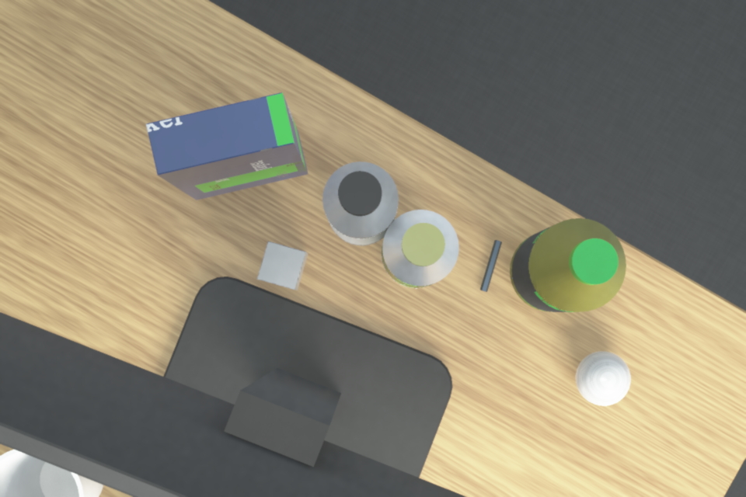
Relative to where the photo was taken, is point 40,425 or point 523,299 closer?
point 40,425

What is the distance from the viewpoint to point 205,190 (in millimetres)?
918

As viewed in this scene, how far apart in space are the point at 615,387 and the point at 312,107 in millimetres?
329

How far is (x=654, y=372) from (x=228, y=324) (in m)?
0.346

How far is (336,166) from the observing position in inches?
38.00

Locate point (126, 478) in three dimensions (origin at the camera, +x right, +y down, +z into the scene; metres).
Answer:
(-0.099, 0.092, 0.473)

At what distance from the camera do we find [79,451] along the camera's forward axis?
0.479 meters

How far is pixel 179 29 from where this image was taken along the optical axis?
3.185 ft

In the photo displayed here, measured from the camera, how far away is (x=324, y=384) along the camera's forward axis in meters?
0.946

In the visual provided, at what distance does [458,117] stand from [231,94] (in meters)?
0.670

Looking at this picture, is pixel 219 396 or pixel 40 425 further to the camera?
pixel 219 396

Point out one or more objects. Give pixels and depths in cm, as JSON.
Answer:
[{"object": "block", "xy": [282, 265], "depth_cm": 93.0}]

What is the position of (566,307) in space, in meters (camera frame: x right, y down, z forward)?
(0.135, 0.041, 0.821)

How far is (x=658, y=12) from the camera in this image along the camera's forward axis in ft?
5.260

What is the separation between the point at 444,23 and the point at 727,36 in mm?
384

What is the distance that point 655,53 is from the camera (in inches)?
63.00

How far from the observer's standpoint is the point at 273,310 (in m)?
0.949
